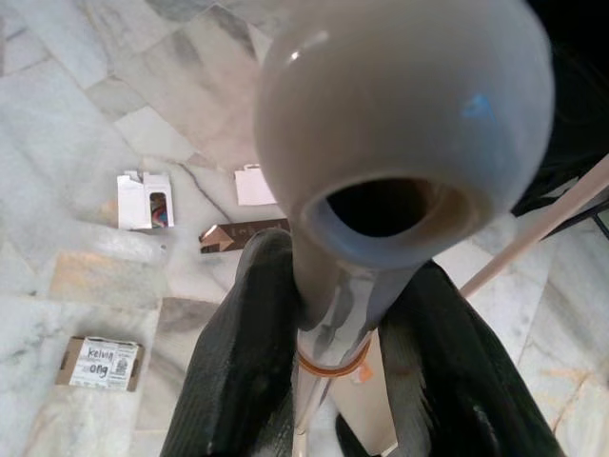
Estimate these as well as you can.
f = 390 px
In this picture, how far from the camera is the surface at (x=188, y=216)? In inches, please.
Approximately 32.9 in.
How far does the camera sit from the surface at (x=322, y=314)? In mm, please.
Approximately 75 mm.
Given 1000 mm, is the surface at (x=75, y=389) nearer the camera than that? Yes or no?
Yes.
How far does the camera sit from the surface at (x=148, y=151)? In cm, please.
Approximately 87.6 cm.
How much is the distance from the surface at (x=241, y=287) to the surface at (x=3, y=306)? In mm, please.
Approximately 825 mm.
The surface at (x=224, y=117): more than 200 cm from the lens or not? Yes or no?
No.
